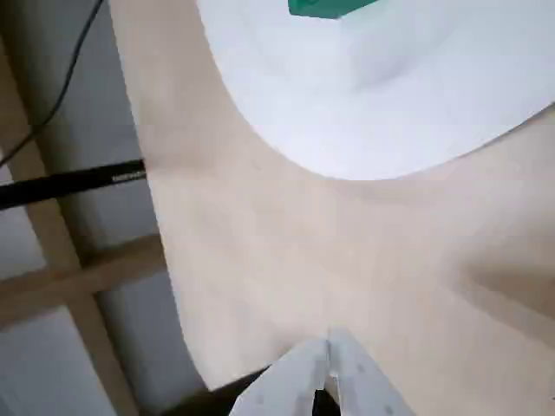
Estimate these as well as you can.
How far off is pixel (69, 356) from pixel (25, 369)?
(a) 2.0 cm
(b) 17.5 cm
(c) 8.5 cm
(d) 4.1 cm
(c)

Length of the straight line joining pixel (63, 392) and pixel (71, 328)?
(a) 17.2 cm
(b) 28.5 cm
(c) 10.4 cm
(a)

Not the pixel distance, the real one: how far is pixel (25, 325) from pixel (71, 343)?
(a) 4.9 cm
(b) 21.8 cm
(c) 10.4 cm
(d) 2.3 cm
(c)

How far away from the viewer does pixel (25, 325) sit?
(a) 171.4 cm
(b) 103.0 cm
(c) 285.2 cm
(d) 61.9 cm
(d)

